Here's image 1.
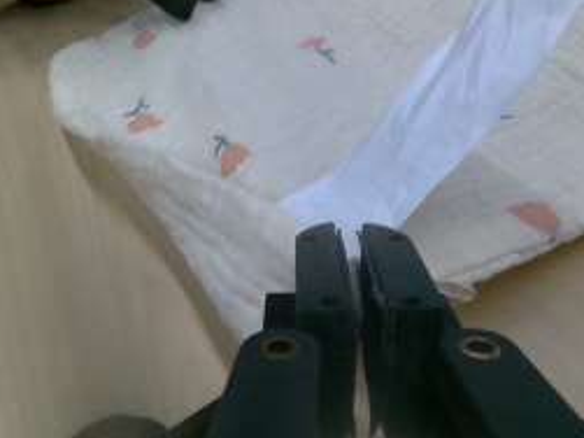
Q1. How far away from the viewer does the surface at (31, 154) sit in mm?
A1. 259 millimetres

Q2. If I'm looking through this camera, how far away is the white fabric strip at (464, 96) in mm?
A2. 175 millimetres

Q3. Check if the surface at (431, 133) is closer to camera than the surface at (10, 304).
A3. yep

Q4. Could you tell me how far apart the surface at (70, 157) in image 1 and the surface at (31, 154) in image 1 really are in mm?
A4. 26 millimetres

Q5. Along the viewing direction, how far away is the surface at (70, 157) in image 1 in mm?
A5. 249 millimetres

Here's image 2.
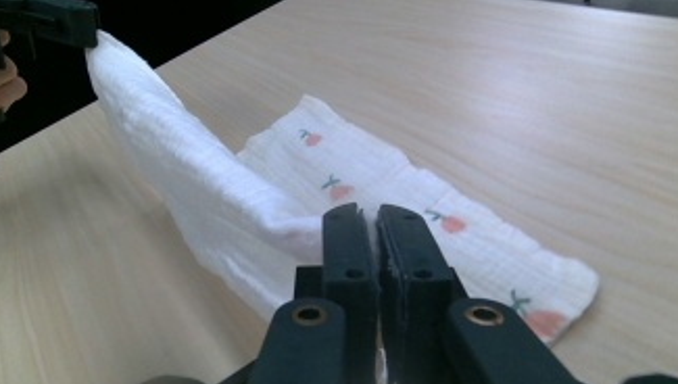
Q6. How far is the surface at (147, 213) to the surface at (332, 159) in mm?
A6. 152 millimetres

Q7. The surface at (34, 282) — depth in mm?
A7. 324 millimetres

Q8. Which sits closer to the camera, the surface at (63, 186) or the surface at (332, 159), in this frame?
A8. the surface at (332, 159)

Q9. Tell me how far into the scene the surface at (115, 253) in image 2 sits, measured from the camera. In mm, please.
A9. 326 millimetres

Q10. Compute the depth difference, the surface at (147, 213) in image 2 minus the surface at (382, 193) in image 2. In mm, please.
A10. 48 millimetres

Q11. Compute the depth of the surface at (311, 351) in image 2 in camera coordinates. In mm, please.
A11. 60 millimetres

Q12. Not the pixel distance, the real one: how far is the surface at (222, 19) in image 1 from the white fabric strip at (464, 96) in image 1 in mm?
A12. 171 millimetres

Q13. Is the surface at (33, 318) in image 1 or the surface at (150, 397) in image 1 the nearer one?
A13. the surface at (150, 397) in image 1

